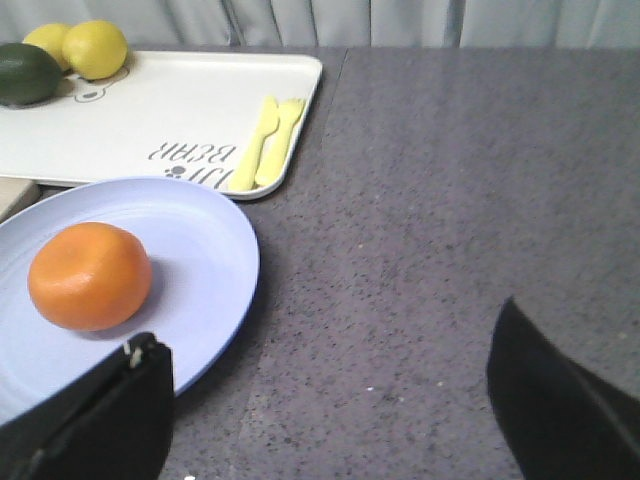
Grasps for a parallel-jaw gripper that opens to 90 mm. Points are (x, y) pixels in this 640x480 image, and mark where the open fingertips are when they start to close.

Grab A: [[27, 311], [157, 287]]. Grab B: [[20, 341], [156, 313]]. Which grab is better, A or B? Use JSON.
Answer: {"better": "A", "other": "slips"}

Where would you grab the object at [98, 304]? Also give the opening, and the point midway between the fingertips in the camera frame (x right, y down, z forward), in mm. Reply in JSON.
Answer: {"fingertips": [[26, 318], [158, 250]], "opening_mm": 90, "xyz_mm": [-148, 36, 332]}

